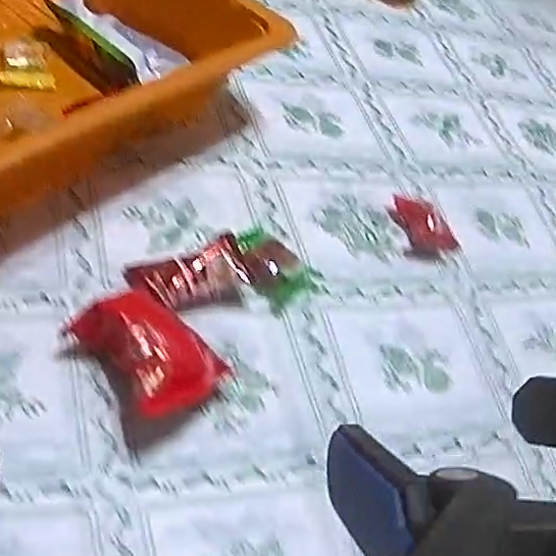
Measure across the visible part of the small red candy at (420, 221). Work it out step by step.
Real size: about 3.9 cm
Endpoints: (405, 194), (440, 257)
Size in the image = sqrt((440 - 405)^2 + (257 - 194)^2) = 72 px
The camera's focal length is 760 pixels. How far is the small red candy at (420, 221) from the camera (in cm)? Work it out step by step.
Distance = focal length * real size / size in the image = 760 * 3.9 / 72 = 41.2 cm
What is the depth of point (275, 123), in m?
0.44
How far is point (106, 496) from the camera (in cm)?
27.5
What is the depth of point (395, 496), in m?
0.10
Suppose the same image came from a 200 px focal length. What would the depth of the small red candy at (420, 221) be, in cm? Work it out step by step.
Distance = focal length * real size / size in the image = 200 * 3.9 / 72 = 10.8 cm
